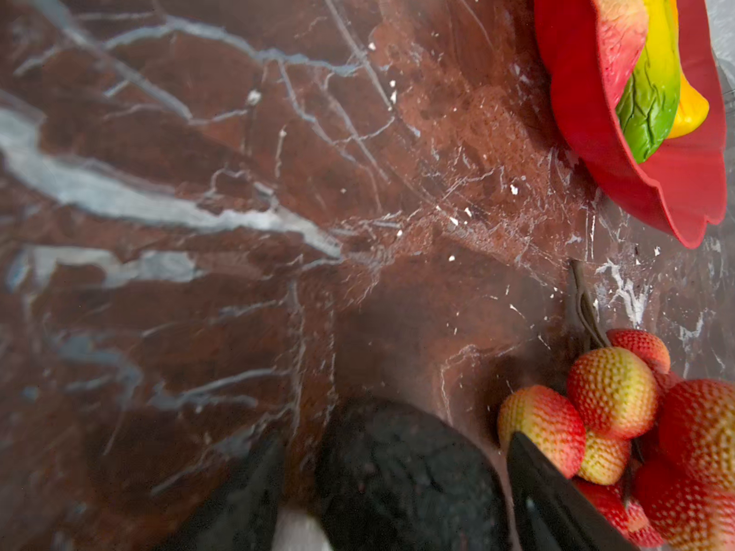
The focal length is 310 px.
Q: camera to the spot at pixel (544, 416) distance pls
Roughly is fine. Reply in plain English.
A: 12 centimeters or so.
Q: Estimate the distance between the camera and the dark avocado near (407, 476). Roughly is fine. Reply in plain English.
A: Looks like 8 centimeters.
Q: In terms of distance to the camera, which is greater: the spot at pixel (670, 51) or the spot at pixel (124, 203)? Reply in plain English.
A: The spot at pixel (670, 51) is further away.
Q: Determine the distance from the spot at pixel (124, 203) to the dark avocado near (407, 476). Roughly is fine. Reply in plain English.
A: About 10 centimeters, straight-line.
